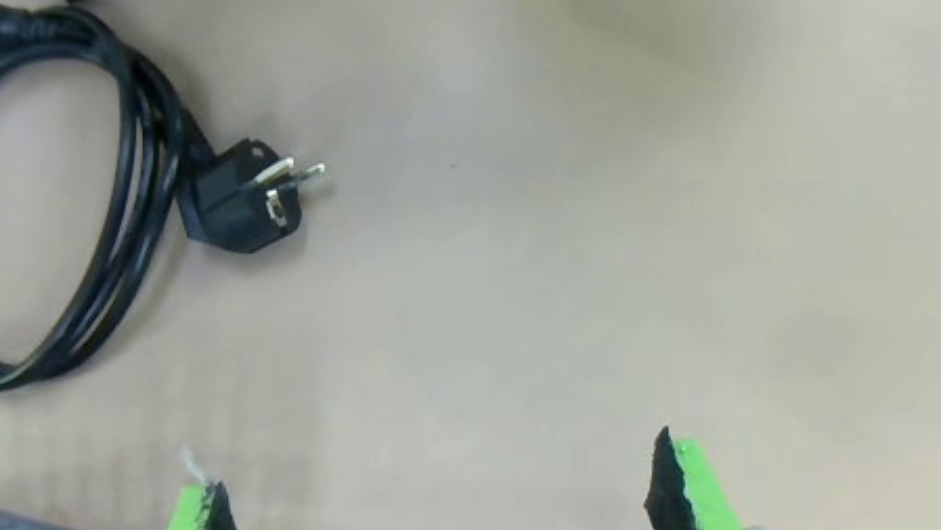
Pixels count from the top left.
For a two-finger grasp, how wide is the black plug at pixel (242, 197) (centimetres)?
4.3 centimetres
